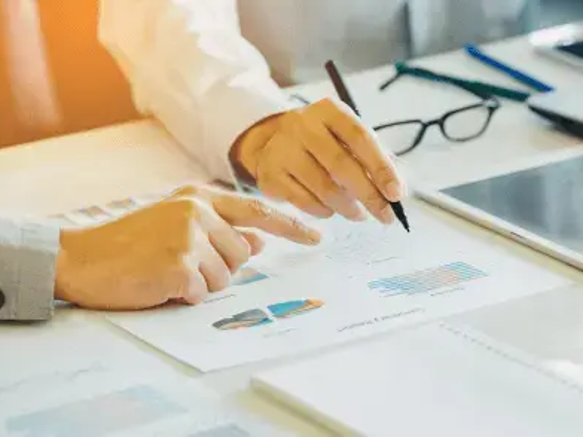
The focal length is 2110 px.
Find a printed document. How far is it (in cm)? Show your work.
Pixel: (341, 290)
Edge pixels: (127, 330), (559, 277)
Size in the image = √((559 - 127)² + (330 - 277)²) = 435 px
True size ≈ 24.7 cm
Depth = focal length · true size / size in the image = 2110 · 24.7 / 435 = 119.8 cm
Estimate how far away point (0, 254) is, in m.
1.20
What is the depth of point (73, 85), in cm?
173.0
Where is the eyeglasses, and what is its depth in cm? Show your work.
Pixel: (445, 122)
Edge pixels: (293, 98), (500, 106)
Size in the image = √((500 - 293)² + (106 - 98)²) = 207 px
True size ≈ 14.2 cm
Depth = focal length · true size / size in the image = 2110 · 14.2 / 207 = 144.7 cm
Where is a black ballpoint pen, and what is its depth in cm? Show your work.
Pixel: (356, 110)
Edge pixels: (327, 61), (409, 231)
Size in the image = √((409 - 327)² + (231 - 61)²) = 189 px
True size ≈ 12.2 cm
Depth = focal length · true size / size in the image = 2110 · 12.2 / 189 = 136.2 cm
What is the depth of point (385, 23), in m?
1.69
